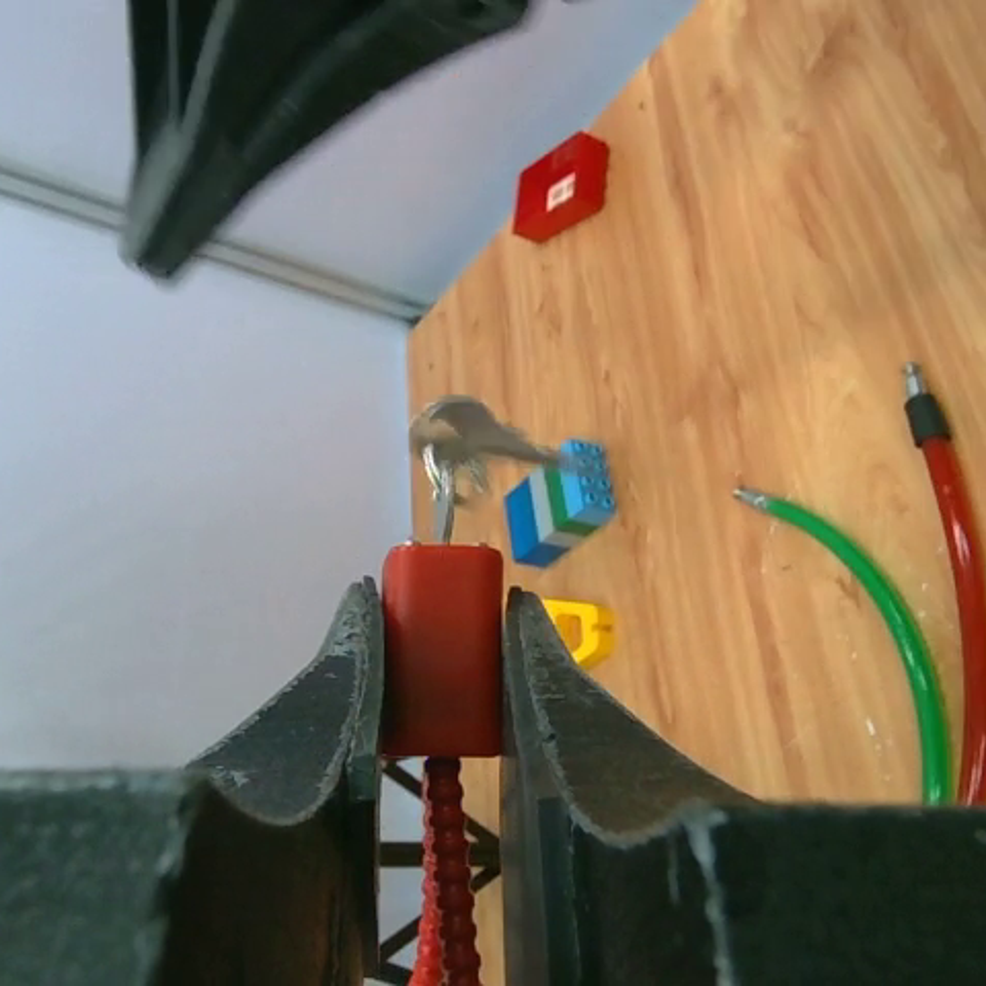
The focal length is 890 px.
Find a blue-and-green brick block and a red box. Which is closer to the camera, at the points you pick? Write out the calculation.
Blue-and-green brick block: pixel (563, 498), depth: about 69.0 cm
Red box: pixel (563, 183), depth: about 79.5 cm
Compare the depths: 69.0 < 79.5
Answer: blue-and-green brick block
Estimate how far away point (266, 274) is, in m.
1.03
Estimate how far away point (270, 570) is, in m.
0.90
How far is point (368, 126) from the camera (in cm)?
87.8
